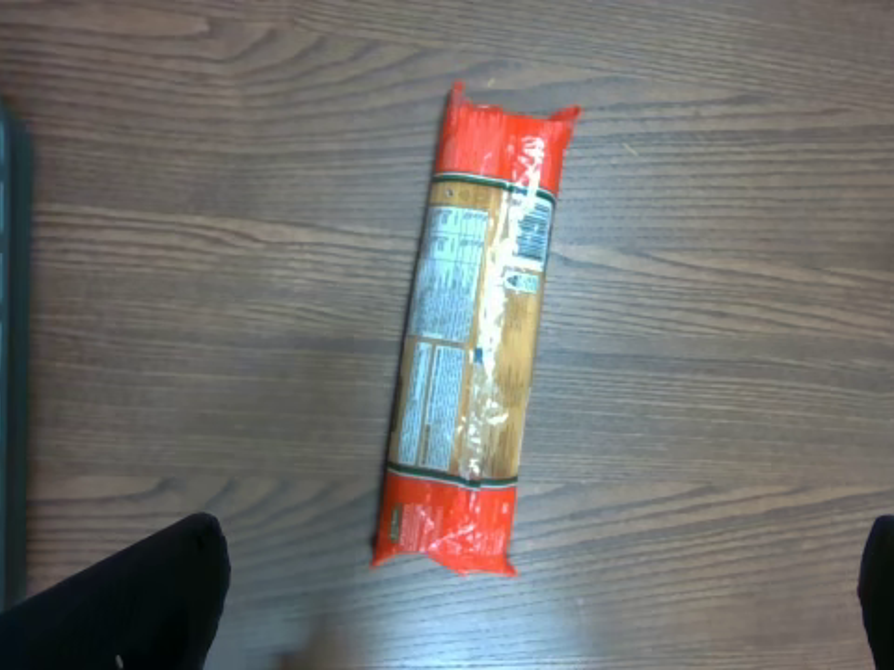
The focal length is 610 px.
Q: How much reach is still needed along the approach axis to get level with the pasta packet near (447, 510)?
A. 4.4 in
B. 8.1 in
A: B
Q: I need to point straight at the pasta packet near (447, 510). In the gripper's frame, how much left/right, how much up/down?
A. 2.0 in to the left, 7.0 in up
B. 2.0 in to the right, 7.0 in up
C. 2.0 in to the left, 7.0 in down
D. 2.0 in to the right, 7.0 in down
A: C
